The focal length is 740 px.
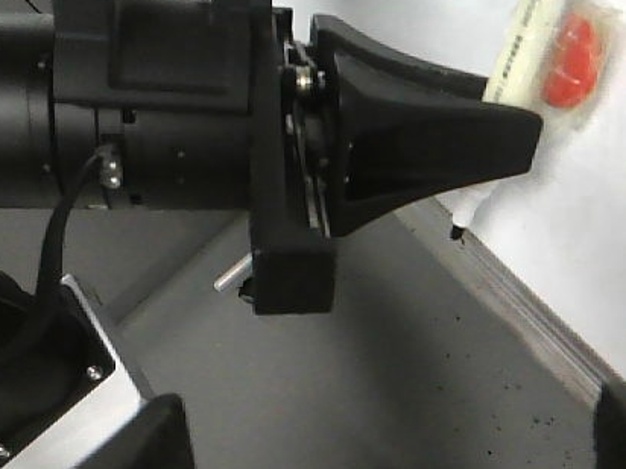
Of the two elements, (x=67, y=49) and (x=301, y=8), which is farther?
(x=301, y=8)

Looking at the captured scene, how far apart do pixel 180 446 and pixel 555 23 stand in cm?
17.2

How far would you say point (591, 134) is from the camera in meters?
0.23

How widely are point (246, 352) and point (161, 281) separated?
239mm

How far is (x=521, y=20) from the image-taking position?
221 millimetres

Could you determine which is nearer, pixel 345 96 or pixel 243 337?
pixel 345 96

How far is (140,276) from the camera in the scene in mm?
1460

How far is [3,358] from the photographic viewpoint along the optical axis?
0.29 metres

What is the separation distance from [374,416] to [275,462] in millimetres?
195

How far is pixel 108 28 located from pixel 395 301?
3.733 feet

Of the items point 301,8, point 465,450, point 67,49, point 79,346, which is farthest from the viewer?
point 465,450

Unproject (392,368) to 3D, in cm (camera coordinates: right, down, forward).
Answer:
(13.6, 22.9, 126.3)

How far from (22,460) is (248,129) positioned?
1.129 ft

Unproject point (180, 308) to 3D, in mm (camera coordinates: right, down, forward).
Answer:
(-259, 147, 1497)

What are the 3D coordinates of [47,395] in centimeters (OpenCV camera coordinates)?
(-15.4, 9.5, 45.6)

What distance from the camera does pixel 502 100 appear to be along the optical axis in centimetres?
23.1

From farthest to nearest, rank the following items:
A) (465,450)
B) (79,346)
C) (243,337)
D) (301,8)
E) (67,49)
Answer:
(243,337) > (465,450) > (79,346) > (301,8) > (67,49)

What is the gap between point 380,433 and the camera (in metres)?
1.23

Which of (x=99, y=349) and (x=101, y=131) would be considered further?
(x=99, y=349)

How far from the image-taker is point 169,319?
4.921 ft

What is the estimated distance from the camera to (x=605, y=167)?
0.23m

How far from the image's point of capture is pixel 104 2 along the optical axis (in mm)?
194

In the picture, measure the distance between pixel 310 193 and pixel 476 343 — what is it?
1060 millimetres
